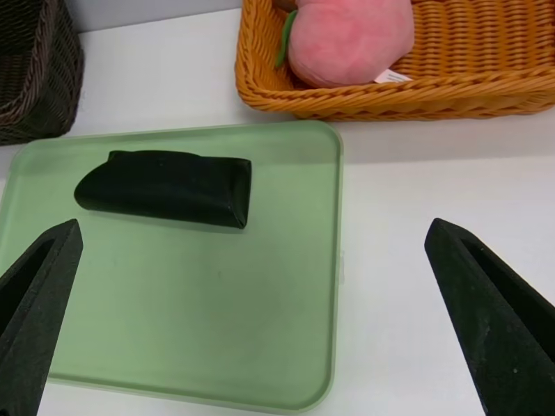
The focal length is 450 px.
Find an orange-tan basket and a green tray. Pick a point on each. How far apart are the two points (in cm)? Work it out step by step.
Orange-tan basket: pixel (507, 54), depth ≈ 39.6 cm
Green tray: pixel (201, 314), depth ≈ 42.0 cm
Gap across the image ≈ 35.7 cm
Depth gap = 42.0 - 39.6 = 2.4 cm
Total distance = √(gap across the image² + depth gap²) = √(35.7² + 2.4²) = 35.8 cm
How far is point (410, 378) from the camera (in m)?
0.35
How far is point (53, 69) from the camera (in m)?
0.47
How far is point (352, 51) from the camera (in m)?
0.37
